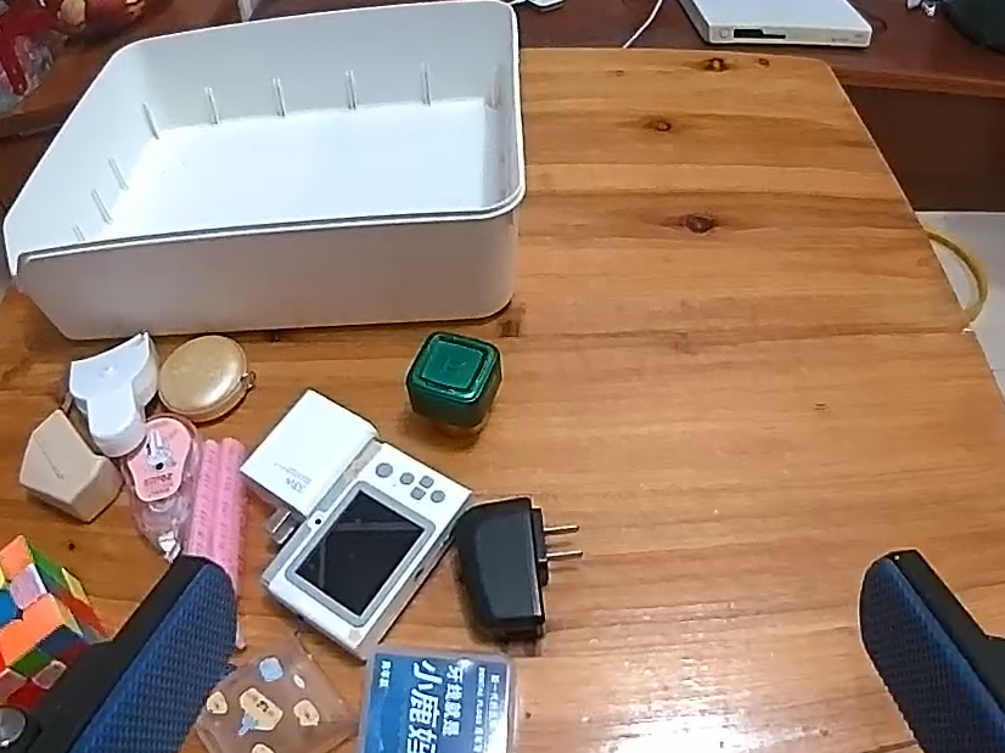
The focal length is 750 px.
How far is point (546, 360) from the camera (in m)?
0.392
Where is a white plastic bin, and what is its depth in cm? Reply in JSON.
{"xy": [326, 167], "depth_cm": 49.8}
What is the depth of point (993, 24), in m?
1.204
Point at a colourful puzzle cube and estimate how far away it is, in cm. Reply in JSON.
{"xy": [28, 618], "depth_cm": 24.1}
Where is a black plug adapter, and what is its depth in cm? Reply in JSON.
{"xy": [501, 535], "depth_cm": 30.4}
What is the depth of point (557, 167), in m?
0.498
